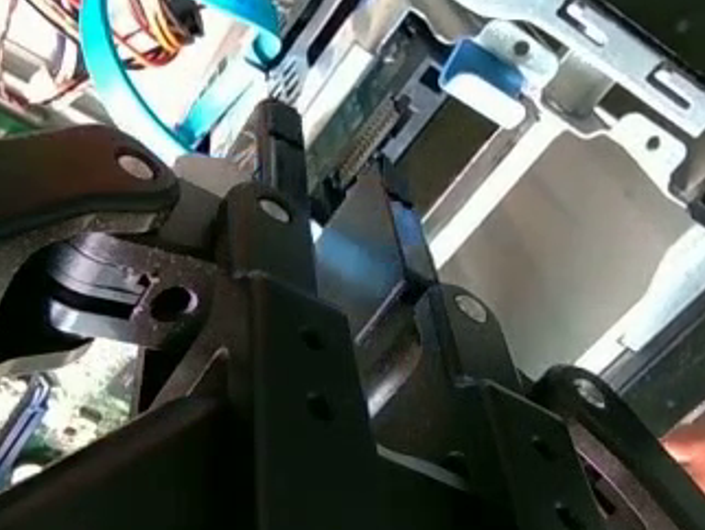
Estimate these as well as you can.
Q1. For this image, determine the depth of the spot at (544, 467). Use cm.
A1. 9.6 cm.

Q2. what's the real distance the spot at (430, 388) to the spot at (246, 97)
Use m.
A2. 0.137 m.

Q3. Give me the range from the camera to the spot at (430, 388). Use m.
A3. 0.114 m.

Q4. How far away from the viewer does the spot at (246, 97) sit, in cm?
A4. 23.0 cm.

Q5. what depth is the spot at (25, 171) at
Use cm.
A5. 9.6 cm.

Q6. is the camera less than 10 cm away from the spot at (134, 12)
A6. No.

